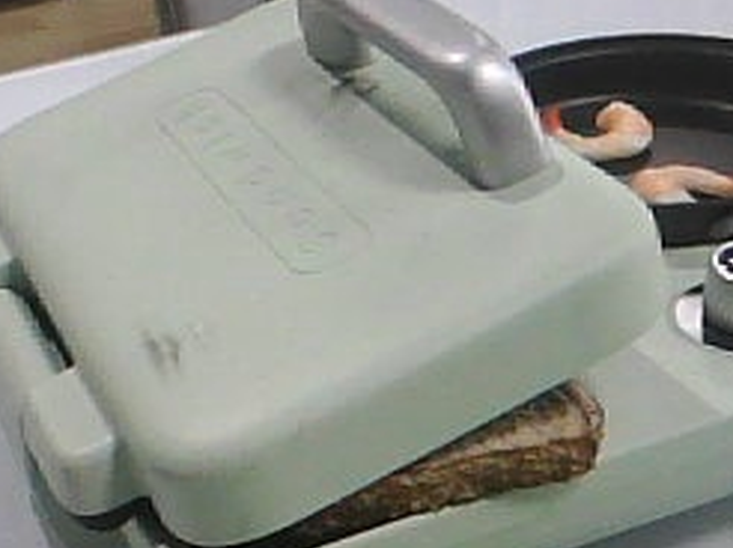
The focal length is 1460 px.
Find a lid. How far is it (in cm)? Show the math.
Position in the image: (302, 260)
Endpoints: (16, 401), (535, 121)
Apparent span = sqrt((535 - 16)^2 + (401 - 121)^2) = 590 px
True span: about 17.8 cm
Depth = focal length * true span / apparent span = 1460 * 17.8 / 590 = 44.0 cm
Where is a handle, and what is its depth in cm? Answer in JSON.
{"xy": [356, 4], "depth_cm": 48.1}
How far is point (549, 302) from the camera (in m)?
0.400
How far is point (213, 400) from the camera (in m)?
0.403
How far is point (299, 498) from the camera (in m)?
0.399
